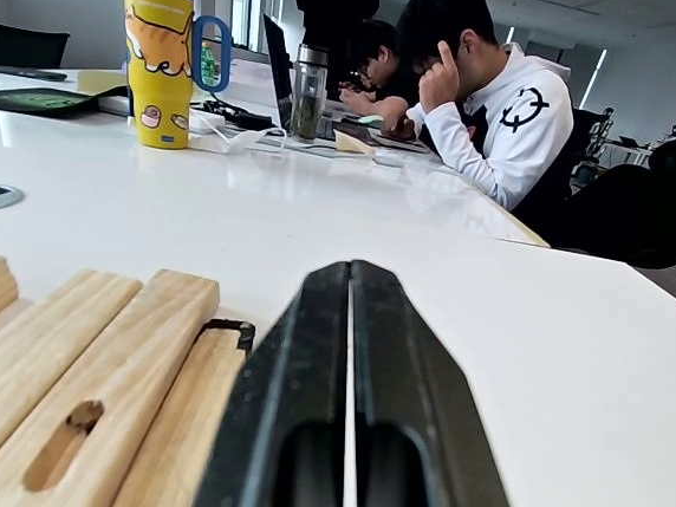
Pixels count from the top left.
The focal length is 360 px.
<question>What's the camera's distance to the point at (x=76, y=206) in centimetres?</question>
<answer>30.2</answer>
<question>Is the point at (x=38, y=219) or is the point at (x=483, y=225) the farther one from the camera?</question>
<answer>point at (x=483, y=225)</answer>
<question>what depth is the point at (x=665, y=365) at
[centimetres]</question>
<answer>24.8</answer>
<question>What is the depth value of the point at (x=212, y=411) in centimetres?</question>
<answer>13.7</answer>
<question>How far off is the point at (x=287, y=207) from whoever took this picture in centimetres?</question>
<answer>39.8</answer>
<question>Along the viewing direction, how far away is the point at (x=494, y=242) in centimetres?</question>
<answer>42.1</answer>
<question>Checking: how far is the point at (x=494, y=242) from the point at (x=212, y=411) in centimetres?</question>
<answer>37.4</answer>
